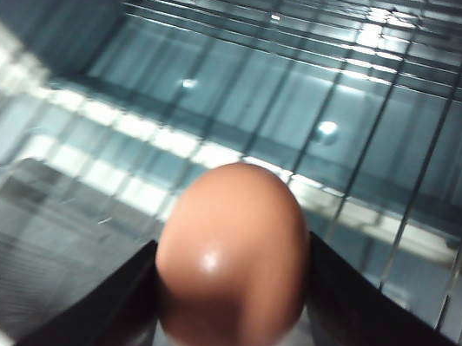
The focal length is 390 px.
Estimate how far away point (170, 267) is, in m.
0.094
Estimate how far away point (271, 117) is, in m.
0.249
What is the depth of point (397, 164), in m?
0.219
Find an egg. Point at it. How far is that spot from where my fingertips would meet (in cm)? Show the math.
Where the fingertips would meet: pixel (233, 248), depth ≈ 12.3 cm
Egg: pixel (232, 256), depth ≈ 8.9 cm
Forward = object depth − fingertip depth = 8.9 − 12.3 = -3.4 cm
Right of the fingertips ≈ 0.0 cm
Down from the fingertips ≈ -0.6 cm
Straight-line distance = √(forward² + right² + down²) = √((-3.4)² + 0.0² + (-0.6)²) = 3.5 cm
